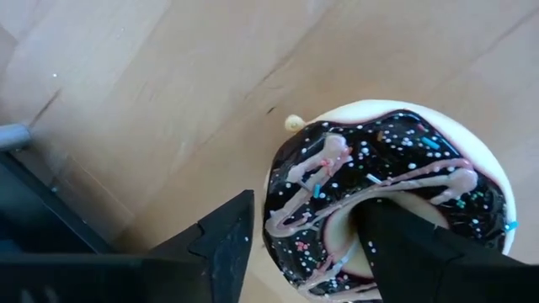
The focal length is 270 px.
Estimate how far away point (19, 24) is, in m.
0.123
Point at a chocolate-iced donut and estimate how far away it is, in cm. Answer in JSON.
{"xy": [382, 151], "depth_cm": 7.5}
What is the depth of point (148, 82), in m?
0.120
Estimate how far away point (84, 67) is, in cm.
12.4
